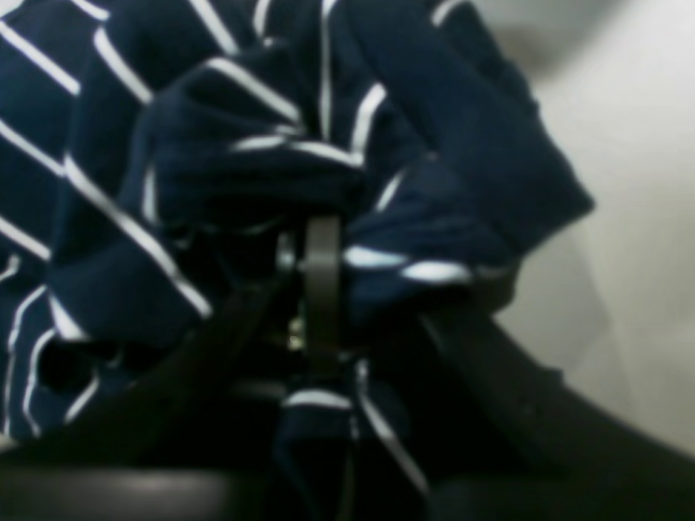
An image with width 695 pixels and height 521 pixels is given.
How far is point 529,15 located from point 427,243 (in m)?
0.070

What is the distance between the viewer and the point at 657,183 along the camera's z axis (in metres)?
0.093

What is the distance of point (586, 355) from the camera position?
0.328 ft

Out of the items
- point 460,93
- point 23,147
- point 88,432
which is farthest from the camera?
point 23,147

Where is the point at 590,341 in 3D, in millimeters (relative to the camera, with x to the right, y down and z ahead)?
(60, 20, 100)

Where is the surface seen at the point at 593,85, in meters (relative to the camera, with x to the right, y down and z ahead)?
(0.060, -0.042, 0.098)

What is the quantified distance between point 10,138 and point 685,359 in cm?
19.5

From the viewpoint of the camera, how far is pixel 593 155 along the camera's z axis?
0.099 m

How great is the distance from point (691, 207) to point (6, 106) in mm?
190

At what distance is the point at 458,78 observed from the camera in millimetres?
82

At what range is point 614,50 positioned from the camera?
0.315 ft

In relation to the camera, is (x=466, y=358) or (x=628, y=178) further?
(x=628, y=178)

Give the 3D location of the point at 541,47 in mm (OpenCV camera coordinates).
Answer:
(49, -54, 103)

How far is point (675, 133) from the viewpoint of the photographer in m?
0.091

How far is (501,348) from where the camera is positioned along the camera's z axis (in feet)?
0.231

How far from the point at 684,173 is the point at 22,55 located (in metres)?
0.186

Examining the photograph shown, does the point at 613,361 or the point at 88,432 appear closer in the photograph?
the point at 88,432

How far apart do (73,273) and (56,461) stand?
2.50 inches

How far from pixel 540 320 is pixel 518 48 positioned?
7.1 centimetres

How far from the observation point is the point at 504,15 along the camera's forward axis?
0.106m

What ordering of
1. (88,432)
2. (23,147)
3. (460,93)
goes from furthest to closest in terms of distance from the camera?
(23,147), (460,93), (88,432)

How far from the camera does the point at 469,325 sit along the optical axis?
0.077 m

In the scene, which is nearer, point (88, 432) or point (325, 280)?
point (88, 432)
